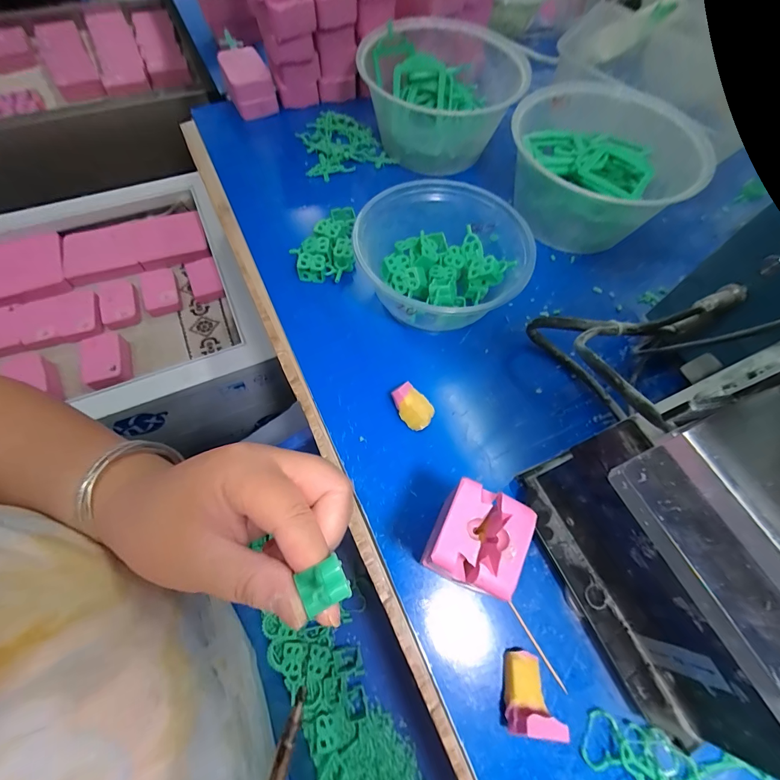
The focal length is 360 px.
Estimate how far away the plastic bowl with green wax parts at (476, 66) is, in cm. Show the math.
Endpoints: (358, 72), (532, 73)
Actual size ≈ 18.7 cm
Size in pixels = √((532 − 358)² + (73 − 72)²) = 174 px
Depth = focal length × actual size / size in pixels = 360 × 18.7 / 174 = 38.7 cm
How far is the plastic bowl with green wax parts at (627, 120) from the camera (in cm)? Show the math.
Endpoints: (515, 166), (716, 166)
Actual size ≈ 19.2 cm
Size in pixels = 716 − 515 = 201 px
Depth = focal length × actual size / size in pixels = 360 × 19.2 / 201 = 34.4 cm
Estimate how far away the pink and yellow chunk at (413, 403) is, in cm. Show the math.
Endpoints: (395, 388), (428, 425)
Actual size ≈ 3.6 cm
Size in pixels = √((428 − 395)² + (425 − 388)²) = 50 px
Depth = focal length × actual size / size in pixels = 360 × 3.6 / 50 = 25.9 cm
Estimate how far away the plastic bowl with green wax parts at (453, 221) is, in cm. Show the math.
Endpoints: (354, 252), (535, 252)
Actual size ≈ 15.2 cm
Size in pixels = 535 − 354 = 181 px
Depth = focal length × actual size / size in pixels = 360 × 15.2 / 181 = 30.2 cm
